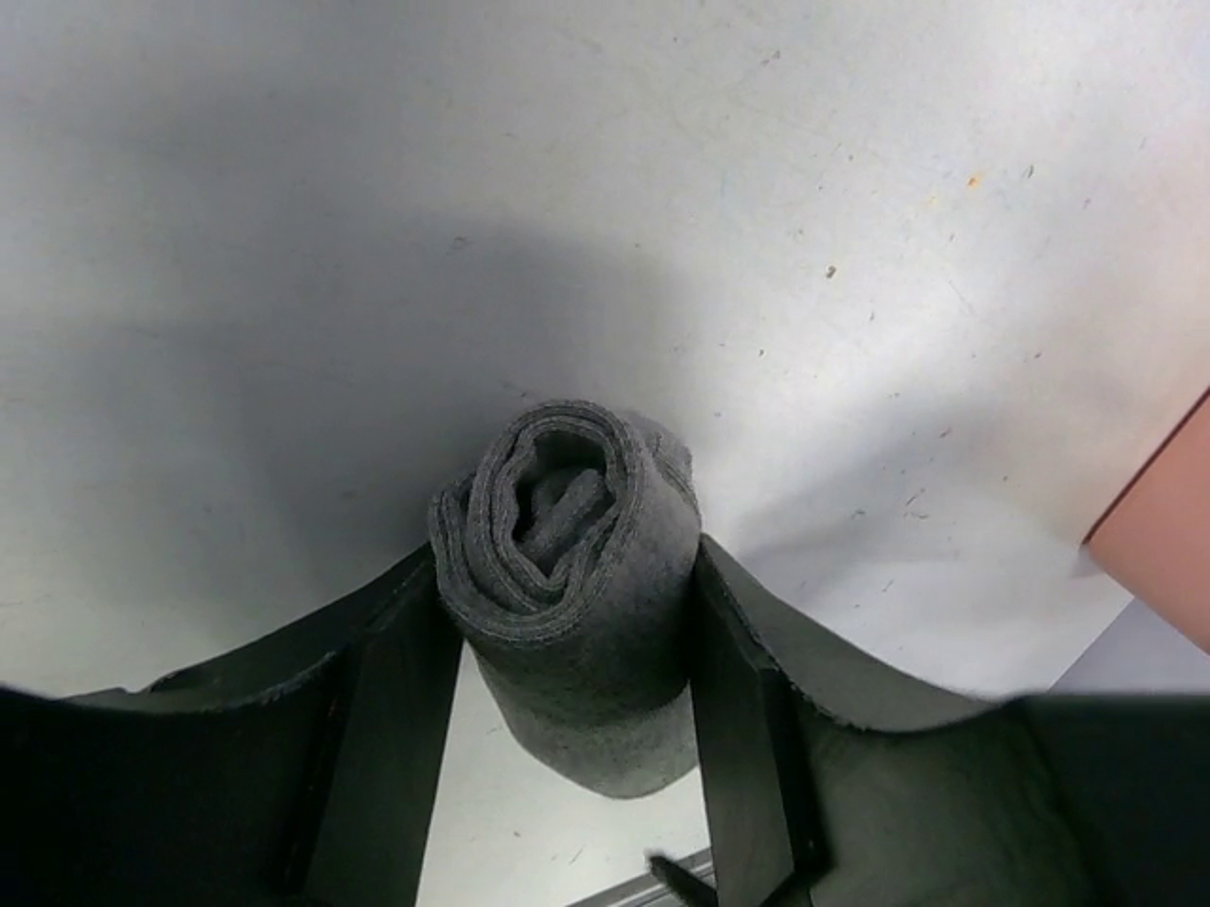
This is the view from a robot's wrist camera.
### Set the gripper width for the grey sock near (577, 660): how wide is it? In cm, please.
4.1 centimetres.

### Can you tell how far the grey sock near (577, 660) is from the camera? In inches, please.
4.6 inches.

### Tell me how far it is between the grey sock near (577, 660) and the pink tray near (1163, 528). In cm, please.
39.1 centimetres.

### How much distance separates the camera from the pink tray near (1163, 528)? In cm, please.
37.6 centimetres.

